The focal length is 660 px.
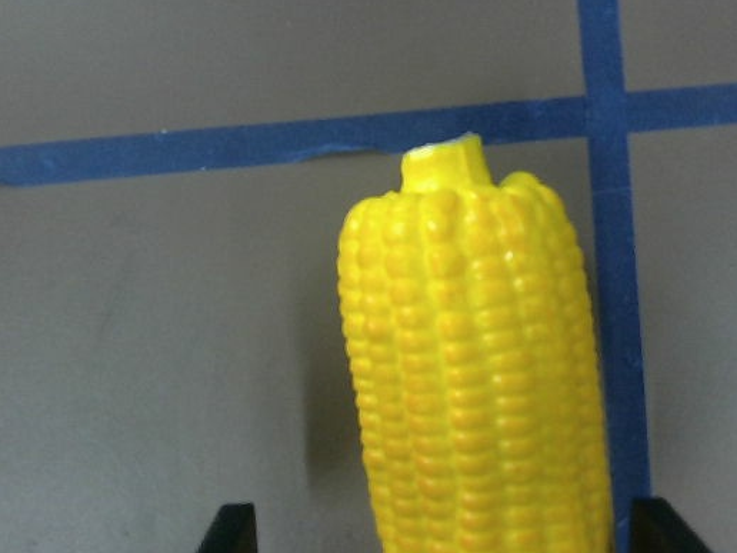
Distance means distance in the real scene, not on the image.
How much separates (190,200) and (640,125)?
0.110m

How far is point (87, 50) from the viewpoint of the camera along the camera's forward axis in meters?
0.158

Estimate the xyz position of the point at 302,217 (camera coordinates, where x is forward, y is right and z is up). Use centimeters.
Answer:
(16.1, -1.6, 1.4)

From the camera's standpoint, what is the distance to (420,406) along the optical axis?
12.0 cm

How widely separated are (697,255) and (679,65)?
4.6cm

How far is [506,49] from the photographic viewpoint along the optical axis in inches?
6.21

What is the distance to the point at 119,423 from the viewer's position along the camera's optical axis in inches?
6.49

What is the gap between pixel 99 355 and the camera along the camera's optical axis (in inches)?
6.45

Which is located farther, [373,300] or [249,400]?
[249,400]

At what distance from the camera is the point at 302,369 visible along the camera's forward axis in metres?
0.164

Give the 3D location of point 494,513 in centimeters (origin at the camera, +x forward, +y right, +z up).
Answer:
(11.9, 2.3, -4.3)

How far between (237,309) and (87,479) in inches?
2.24

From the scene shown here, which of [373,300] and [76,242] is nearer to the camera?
[373,300]

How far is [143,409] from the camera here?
0.540 feet

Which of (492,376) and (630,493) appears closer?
(492,376)

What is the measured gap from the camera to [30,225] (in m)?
0.161

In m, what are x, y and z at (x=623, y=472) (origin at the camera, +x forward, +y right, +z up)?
(0.165, 0.064, -0.049)

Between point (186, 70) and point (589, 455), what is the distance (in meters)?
0.123

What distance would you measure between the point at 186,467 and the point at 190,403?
0.054 feet

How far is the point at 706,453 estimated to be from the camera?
6.50 inches

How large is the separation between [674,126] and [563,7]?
0.039 meters
